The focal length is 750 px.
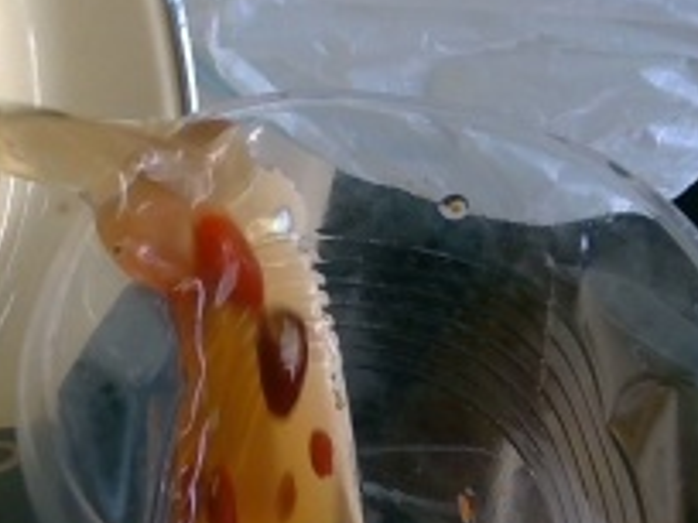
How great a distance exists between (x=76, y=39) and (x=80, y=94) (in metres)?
0.010

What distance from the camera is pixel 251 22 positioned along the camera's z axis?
25.4 cm

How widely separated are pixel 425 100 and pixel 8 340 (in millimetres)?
175

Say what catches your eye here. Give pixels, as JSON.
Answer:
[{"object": "clear plastic cup", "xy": [542, 428]}]

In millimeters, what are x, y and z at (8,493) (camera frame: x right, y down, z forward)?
(-31, 21, 66)

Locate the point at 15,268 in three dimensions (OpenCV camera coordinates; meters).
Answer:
(-0.062, 0.001, 0.135)

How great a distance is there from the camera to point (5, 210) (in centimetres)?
13.3

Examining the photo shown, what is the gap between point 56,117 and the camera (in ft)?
0.411

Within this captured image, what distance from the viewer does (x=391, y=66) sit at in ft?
0.830

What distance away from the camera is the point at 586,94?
9.74 inches

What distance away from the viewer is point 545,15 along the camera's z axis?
0.735ft

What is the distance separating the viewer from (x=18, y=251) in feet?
0.440

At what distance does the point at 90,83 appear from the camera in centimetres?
13.6
